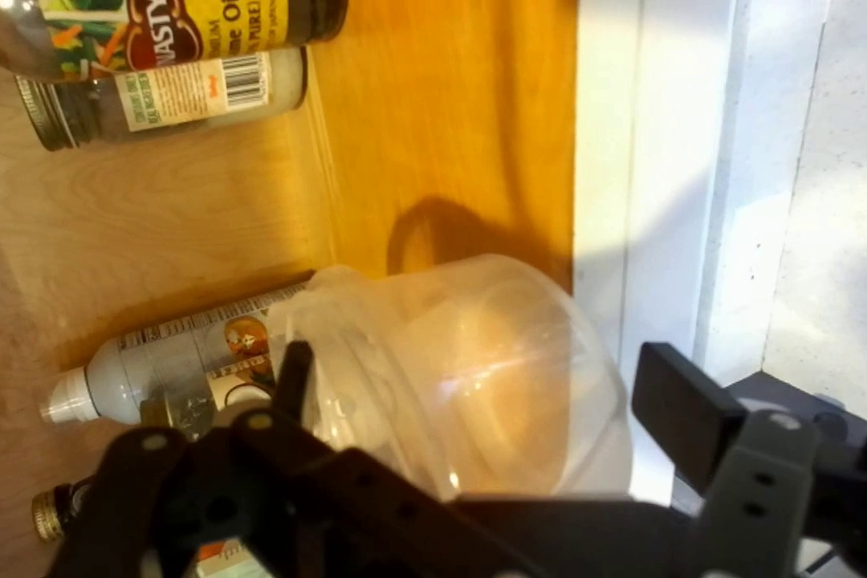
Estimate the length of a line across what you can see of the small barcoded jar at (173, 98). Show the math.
Real size ≈ 13.9 cm
Opposite edges: (28, 114), (305, 85)
Size in pixels = sqrt((305 - 28)^2 + (114 - 85)^2) = 279 px
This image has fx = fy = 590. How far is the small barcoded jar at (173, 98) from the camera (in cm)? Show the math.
Depth = focal length * real size / size in pixels = 590 * 13.9 / 279 = 29.4 cm
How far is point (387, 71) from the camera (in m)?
0.237
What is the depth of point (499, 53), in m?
0.170
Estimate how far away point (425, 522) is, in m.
0.081
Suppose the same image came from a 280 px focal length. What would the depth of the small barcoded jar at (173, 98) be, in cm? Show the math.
Depth = focal length * real size / size in pixels = 280 * 13.9 / 279 = 13.9 cm
